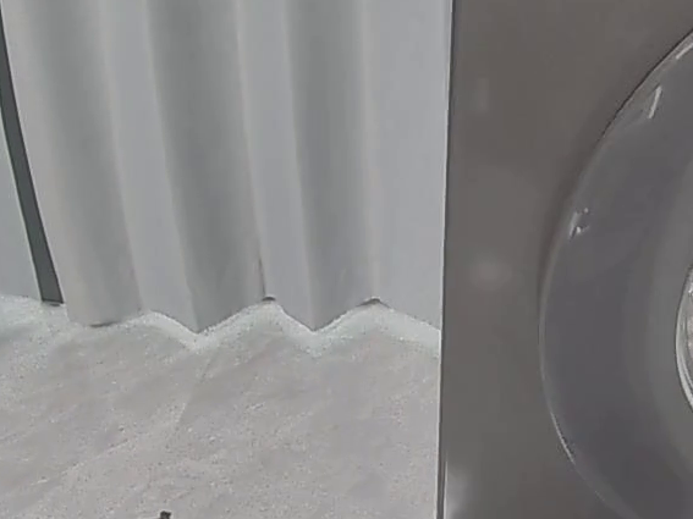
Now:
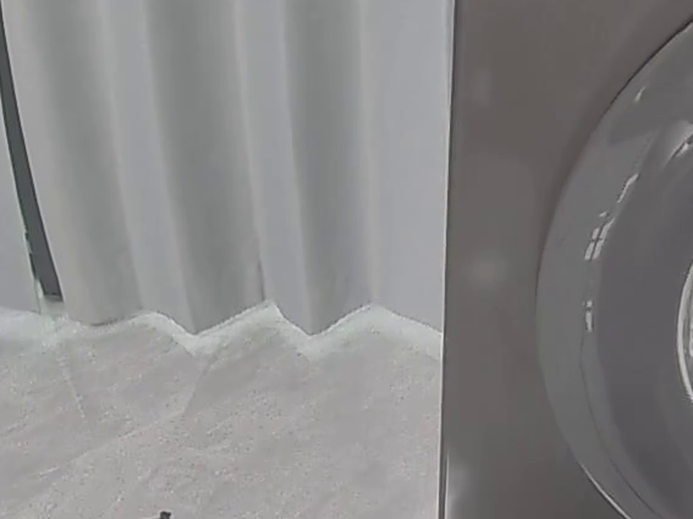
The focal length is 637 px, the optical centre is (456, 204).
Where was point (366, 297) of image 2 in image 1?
[367, 292]
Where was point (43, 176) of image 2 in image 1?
[41, 181]
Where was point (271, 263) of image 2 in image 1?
[273, 261]
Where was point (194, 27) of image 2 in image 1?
[194, 31]
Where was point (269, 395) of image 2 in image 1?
[267, 403]
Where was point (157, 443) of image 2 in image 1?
[153, 452]
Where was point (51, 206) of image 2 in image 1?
[49, 212]
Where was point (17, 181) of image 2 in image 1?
[15, 185]
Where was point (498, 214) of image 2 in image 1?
[498, 223]
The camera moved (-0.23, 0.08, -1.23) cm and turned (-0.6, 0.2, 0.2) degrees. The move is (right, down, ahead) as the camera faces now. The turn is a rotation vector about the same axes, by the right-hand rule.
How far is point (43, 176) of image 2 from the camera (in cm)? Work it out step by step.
Match in image 1: (41, 181)
Lens distortion: too large to triangulate
Estimated depth ≈ 93.9 cm
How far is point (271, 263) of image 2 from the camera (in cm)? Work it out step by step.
Match in image 1: (273, 261)
Lens distortion: small
Without the rotation = (273, 261) rotated by (0.6, -0.2, -0.2) degrees = (271, 255)
Disparity in y = 255 - 263 = -8 px, too small to triangulate
Estimated depth ≈ 106.2 cm
